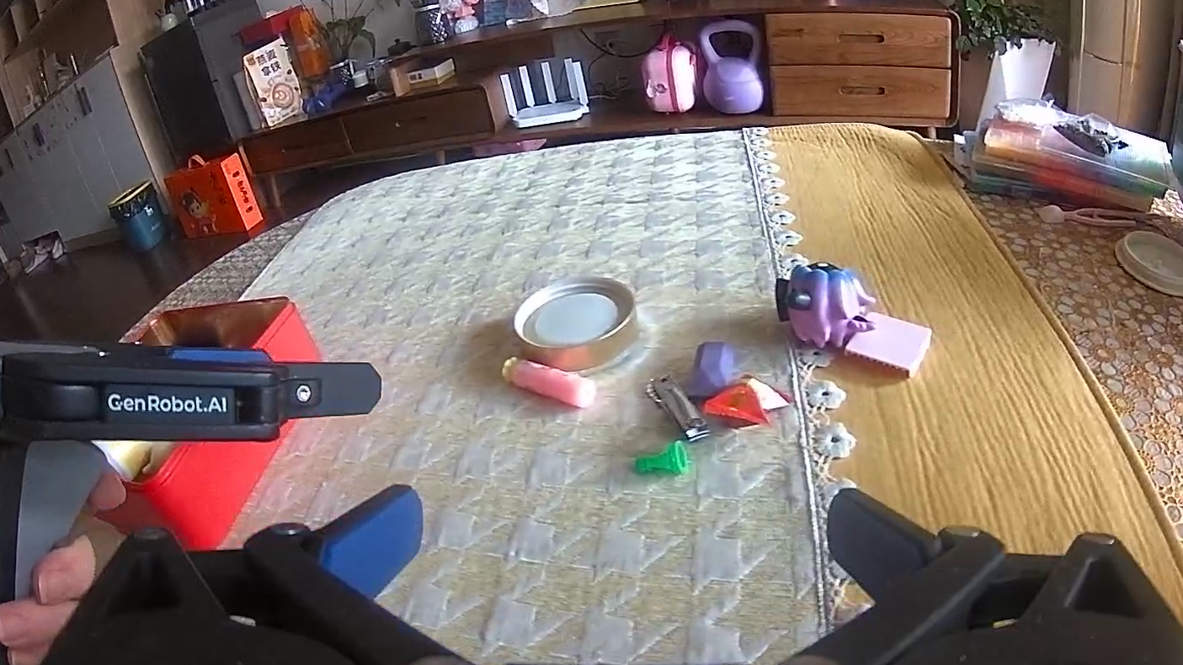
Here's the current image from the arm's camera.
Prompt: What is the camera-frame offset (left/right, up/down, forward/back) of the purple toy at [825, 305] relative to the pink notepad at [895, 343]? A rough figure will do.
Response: left: 5cm, up: 2cm and back: 1cm

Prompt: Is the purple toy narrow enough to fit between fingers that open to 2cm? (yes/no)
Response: no

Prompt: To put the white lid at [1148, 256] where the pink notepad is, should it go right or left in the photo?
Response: left

